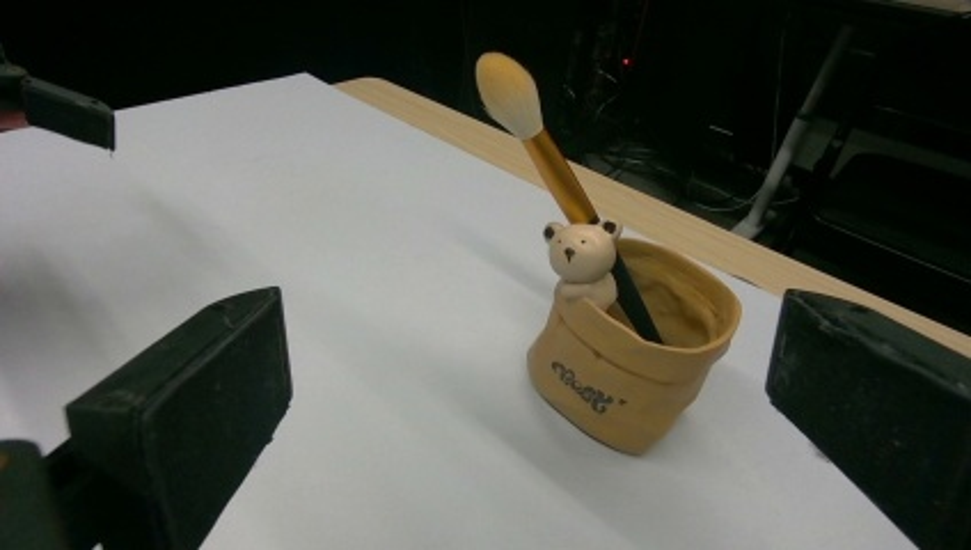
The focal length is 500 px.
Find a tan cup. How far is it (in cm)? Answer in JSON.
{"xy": [619, 381], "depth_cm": 21.1}
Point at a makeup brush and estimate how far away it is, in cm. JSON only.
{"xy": [507, 85], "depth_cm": 19.4}
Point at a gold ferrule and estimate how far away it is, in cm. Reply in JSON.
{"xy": [557, 177], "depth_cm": 21.4}
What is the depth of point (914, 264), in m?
0.835
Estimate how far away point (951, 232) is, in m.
0.850
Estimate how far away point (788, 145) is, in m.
1.390
